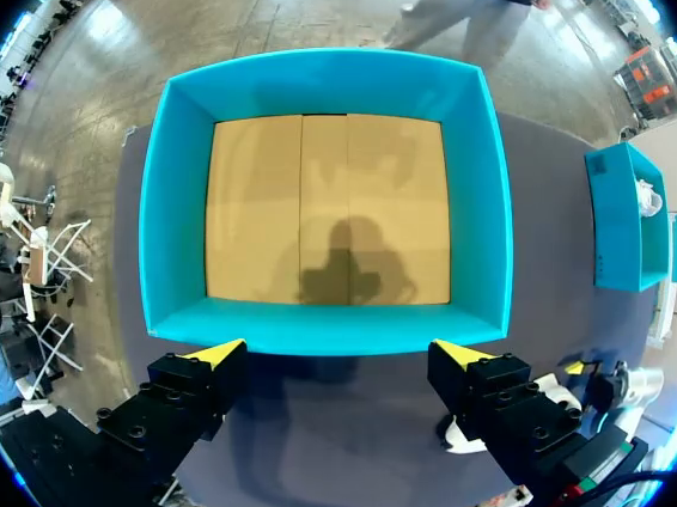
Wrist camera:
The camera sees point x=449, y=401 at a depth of eight centimetres.
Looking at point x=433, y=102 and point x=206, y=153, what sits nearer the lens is point x=433, y=102.
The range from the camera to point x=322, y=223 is thirty-four centimetres.
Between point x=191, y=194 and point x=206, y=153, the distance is seven centimetres.
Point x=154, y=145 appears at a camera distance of twenty centimetres.
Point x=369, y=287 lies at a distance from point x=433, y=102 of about twenty-seven centimetres.
